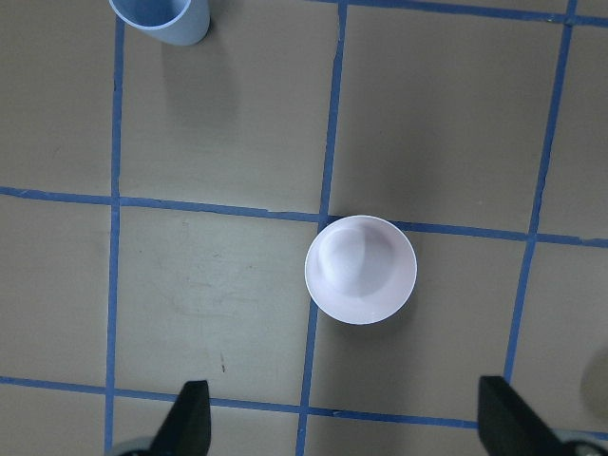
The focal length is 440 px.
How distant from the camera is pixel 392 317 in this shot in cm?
52.4

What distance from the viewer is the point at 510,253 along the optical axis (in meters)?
0.509

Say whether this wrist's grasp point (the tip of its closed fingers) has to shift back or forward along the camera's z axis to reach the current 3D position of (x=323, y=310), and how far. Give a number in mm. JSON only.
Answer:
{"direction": "forward", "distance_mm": 327}

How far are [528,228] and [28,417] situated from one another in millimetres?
655

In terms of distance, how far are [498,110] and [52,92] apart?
1.637 feet

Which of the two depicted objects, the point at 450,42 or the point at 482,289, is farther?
the point at 482,289

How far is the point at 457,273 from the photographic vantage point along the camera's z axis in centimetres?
51.4

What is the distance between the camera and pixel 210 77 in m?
0.488

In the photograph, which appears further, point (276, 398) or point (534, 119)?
point (276, 398)

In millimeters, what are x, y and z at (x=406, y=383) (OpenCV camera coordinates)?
(119, 190, 535)

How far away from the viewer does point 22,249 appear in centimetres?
52.1

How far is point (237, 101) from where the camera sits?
491 mm

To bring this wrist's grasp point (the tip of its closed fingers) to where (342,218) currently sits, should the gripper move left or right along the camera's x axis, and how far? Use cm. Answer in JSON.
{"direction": "right", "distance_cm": 2.8}

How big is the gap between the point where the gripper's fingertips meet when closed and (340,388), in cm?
40.3

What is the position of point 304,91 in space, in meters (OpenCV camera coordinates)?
(-0.004, -0.151, 0.488)

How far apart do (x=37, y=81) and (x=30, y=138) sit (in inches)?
2.54

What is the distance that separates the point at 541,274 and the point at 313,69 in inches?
13.85

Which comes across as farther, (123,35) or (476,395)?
(476,395)

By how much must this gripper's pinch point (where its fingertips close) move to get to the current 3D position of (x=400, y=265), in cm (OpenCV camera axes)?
(9.3, -1.5, 33.9)

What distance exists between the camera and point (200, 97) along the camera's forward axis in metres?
0.492

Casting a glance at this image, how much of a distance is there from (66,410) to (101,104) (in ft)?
1.246

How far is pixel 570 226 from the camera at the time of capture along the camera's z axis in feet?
1.650

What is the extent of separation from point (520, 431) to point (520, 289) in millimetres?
444

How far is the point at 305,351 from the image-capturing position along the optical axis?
532mm

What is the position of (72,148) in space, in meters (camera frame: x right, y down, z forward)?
(-0.270, -0.090, 0.502)
